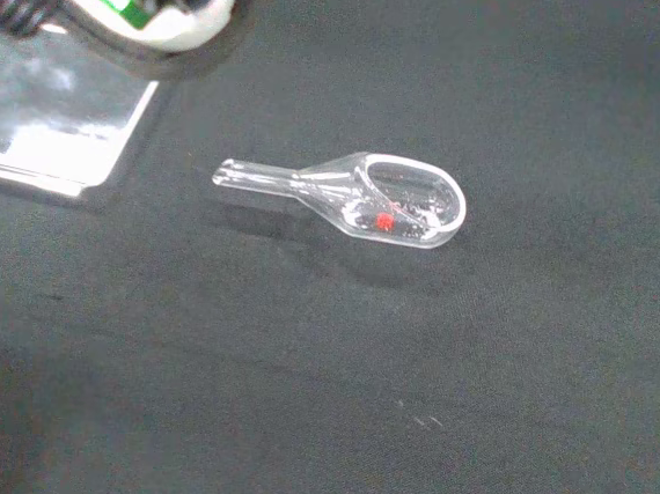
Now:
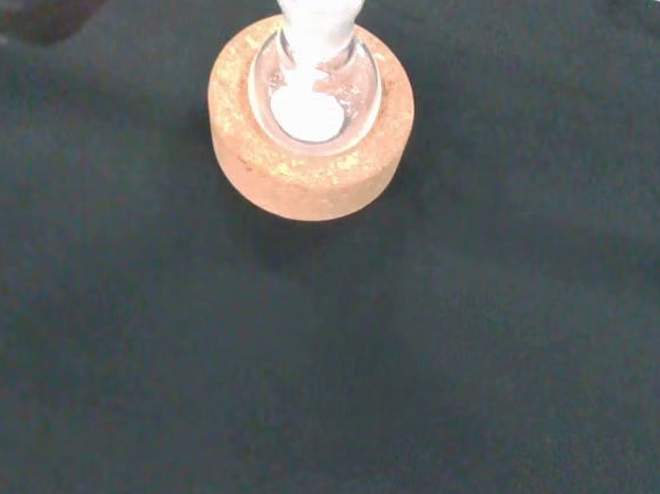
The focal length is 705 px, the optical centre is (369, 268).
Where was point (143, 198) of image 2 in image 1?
out of view
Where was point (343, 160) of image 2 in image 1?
out of view
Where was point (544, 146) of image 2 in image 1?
[198, 444]
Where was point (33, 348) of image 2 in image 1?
out of view
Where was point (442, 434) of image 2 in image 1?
out of view
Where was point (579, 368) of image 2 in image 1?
out of view
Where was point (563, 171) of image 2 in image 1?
[218, 477]
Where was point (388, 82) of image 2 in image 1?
out of view
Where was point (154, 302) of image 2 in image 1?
out of view
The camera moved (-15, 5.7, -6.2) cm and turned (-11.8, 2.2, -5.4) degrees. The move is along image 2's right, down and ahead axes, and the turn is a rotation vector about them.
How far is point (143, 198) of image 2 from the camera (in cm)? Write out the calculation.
Same point in image 1: out of view, so can't triangulate
Depth: about 27.4 cm
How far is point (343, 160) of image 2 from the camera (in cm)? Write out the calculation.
Same point in image 1: out of view, so can't triangulate
Depth: about 26.5 cm
